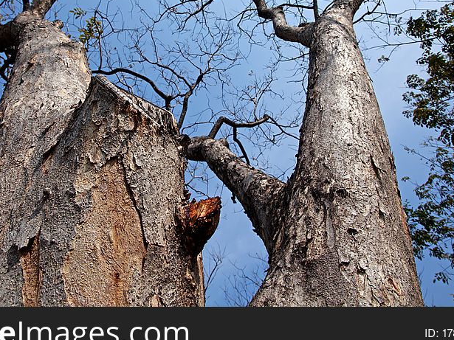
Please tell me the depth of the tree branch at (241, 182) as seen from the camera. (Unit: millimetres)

roughly 2949 millimetres

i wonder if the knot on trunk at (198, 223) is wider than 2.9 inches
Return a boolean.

true

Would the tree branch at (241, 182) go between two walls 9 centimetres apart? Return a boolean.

false

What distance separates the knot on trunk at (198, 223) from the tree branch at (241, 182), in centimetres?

roughly 131.0 centimetres

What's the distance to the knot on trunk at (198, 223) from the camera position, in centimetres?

roughly 167.4 centimetres

